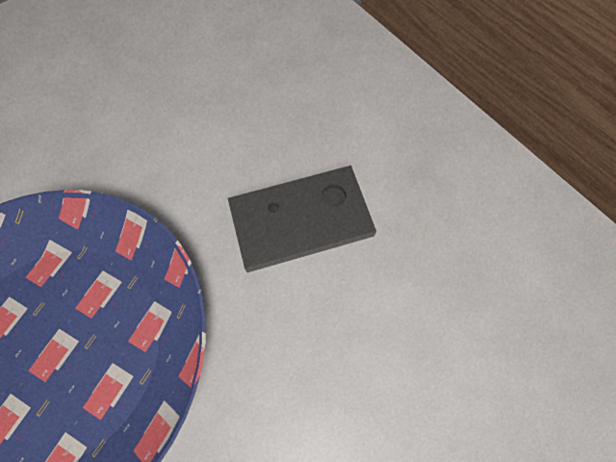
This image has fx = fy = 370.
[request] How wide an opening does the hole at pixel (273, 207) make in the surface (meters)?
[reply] Approx. 0.010 m.
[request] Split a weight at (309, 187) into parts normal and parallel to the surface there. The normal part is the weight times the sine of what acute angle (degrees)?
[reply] Approx. 90°.
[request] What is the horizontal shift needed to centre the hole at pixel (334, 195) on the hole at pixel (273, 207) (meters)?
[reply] Approx. 0.054 m.
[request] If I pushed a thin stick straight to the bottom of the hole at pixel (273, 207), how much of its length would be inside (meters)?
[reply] Approx. 0.008 m.
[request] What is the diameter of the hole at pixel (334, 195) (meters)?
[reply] Approx. 0.022 m.
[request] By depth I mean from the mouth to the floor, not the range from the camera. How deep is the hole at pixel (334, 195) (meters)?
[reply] Approx. 0.007 m.
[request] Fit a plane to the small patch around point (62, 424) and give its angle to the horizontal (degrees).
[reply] Approx. 0°.
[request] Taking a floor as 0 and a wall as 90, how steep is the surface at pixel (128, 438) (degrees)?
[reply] Approx. 29°.
